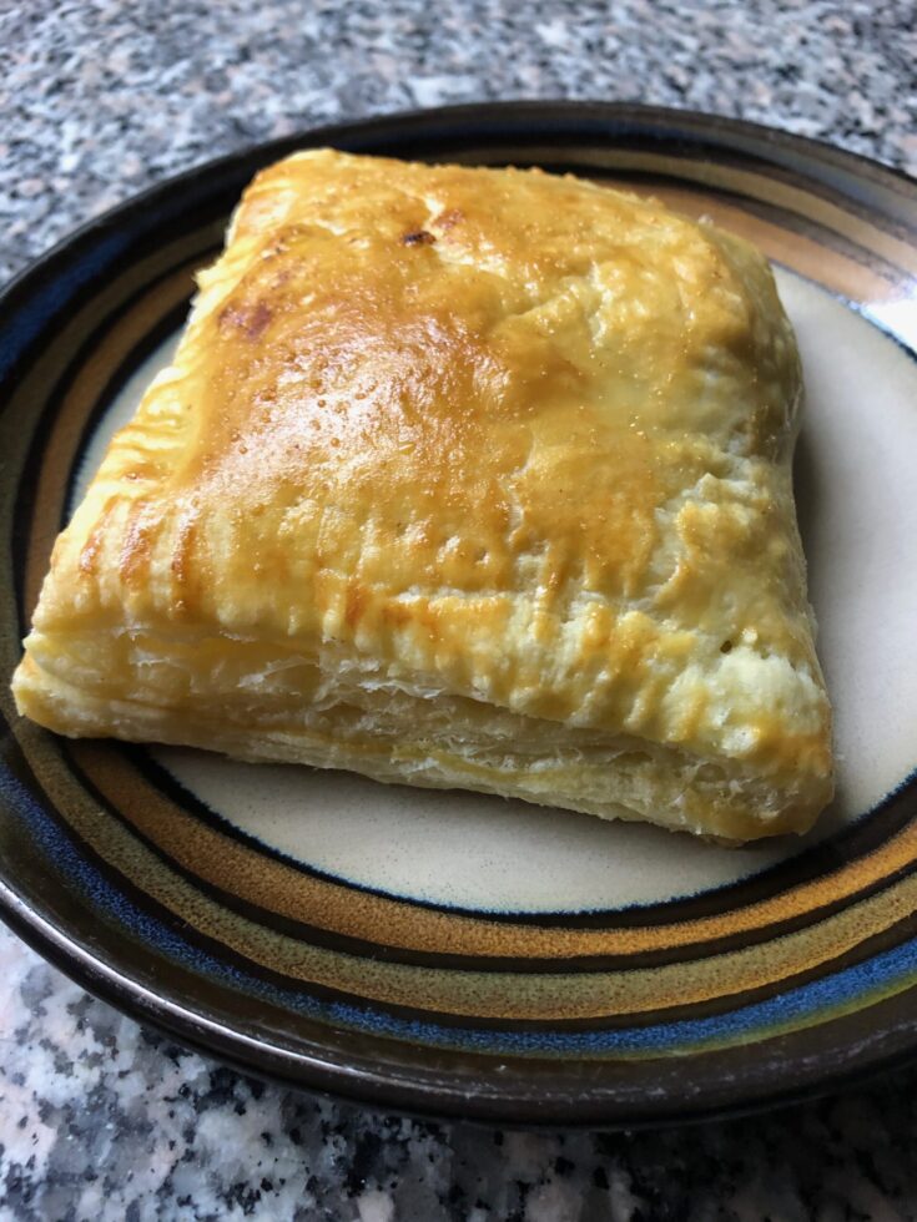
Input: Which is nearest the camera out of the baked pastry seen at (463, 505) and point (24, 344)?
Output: the baked pastry seen at (463, 505)
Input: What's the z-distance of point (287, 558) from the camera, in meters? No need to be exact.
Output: Somewhere near 0.24 m.
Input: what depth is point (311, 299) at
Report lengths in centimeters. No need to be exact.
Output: That's 26 cm.
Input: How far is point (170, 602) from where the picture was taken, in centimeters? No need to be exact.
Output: Approximately 24 cm.
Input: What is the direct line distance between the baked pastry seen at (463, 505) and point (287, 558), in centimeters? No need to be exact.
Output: Estimated: 3 cm.
